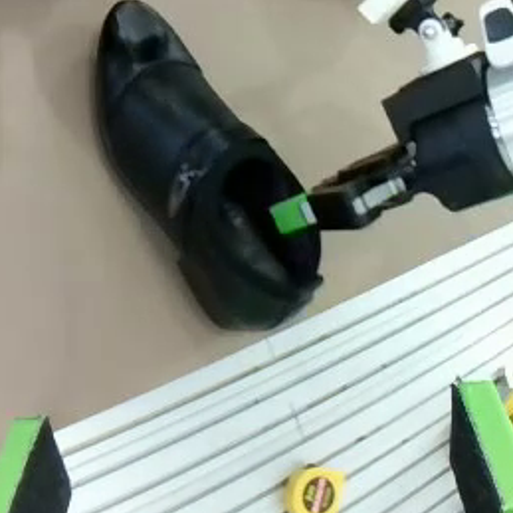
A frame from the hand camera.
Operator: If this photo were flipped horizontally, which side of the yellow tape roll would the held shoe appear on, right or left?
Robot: Right.
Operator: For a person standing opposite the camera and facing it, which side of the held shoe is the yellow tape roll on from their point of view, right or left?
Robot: Left.
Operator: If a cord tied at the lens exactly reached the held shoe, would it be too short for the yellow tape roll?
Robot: Yes.
